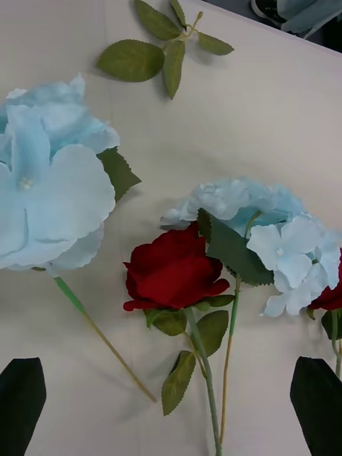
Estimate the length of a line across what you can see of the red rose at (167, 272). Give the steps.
Physical size ≈ 5.8 cm
Opposite edges: (155, 240), (181, 308)
Size in the image = sqrt((181 - 155)^2 + (308 - 240)^2) = 73 px
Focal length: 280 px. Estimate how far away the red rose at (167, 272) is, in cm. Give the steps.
Distance from the camera = focal length * physical size / size in the image = 280 * 5.8 / 73 = 22.2 cm
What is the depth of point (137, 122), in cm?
28.0
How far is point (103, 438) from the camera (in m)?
0.242
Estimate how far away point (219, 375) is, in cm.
30.0
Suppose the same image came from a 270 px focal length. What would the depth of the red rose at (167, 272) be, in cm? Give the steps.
Distance from the camera = focal length * physical size / size in the image = 270 * 5.8 / 73 = 21.5 cm
